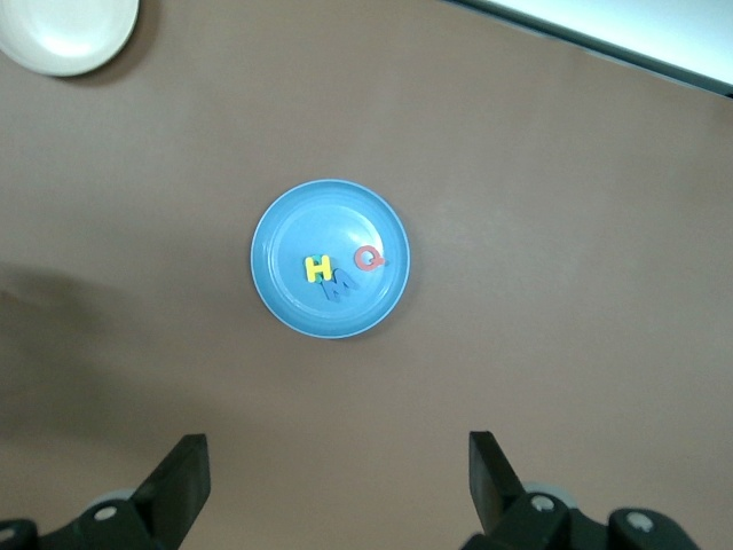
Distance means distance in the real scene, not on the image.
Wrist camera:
Distance (point (154, 463), point (411, 319))	40.2cm
blue plate pixel	(288, 218)
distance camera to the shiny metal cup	shiny metal cup not visible
